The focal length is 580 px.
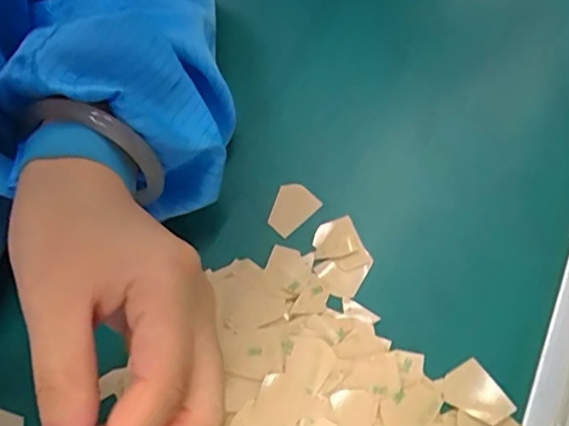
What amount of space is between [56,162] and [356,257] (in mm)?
155

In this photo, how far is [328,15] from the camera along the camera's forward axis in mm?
585

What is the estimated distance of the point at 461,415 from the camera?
0.264 metres

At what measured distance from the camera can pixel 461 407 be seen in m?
0.266

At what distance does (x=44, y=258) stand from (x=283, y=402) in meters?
0.128

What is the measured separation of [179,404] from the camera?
0.184m

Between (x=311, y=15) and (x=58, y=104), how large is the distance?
39.9 cm

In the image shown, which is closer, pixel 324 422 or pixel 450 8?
pixel 324 422

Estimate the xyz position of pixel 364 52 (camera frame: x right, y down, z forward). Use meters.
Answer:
(0.081, -0.164, 0.588)

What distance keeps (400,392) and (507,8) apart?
0.364 metres

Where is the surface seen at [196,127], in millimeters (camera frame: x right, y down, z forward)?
(-42, -41, 276)

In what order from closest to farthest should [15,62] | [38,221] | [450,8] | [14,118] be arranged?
[38,221]
[15,62]
[14,118]
[450,8]

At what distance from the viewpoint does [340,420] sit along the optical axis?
0.858ft

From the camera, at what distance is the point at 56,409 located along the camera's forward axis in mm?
176

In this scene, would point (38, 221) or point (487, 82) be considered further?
point (487, 82)

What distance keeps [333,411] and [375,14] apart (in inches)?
16.41

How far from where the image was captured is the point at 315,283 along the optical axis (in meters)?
0.298

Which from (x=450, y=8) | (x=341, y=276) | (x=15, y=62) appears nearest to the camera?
(x=15, y=62)

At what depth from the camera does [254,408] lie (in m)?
0.264

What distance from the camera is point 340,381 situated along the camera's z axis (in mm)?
268

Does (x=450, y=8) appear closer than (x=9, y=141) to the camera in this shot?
No

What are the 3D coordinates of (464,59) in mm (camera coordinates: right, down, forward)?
(167, -143, 536)
